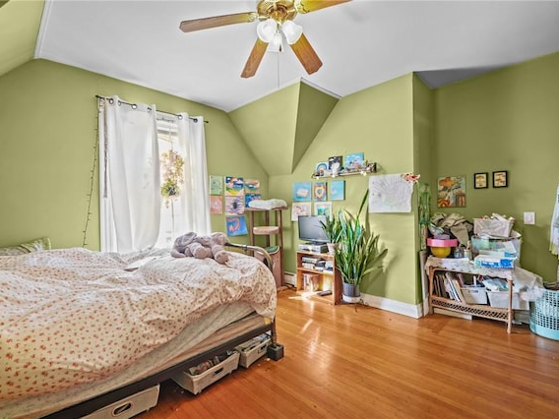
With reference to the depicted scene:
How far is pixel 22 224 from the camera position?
2.37 meters

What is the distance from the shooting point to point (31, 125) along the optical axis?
96.1 inches

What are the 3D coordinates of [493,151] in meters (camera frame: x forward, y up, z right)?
(3.08, 0.63, 2.33)

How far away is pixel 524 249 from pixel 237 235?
3372 millimetres

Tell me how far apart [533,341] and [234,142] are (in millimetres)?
3992

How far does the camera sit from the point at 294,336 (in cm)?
257

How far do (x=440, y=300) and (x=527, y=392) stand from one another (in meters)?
1.31

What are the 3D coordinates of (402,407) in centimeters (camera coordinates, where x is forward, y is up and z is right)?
(166, -118, 72)

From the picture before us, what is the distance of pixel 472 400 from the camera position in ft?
5.63

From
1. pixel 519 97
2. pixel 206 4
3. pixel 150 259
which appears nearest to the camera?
pixel 206 4

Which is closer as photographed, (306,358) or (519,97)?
(306,358)

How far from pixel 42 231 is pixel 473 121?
15.2 ft

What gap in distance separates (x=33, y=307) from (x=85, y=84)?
247 cm

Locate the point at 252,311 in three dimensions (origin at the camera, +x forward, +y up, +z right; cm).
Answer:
(210, -78, -21)

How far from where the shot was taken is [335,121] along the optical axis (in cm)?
374

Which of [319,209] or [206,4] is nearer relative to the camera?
[206,4]

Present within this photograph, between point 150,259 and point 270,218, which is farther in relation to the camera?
point 270,218

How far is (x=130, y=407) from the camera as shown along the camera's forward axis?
1493mm

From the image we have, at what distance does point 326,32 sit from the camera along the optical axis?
2272 mm

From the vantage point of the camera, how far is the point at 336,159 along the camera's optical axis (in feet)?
12.2

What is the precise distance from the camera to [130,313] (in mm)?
1421

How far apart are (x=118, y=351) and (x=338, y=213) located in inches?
116

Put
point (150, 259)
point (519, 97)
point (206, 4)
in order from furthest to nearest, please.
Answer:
point (519, 97), point (150, 259), point (206, 4)
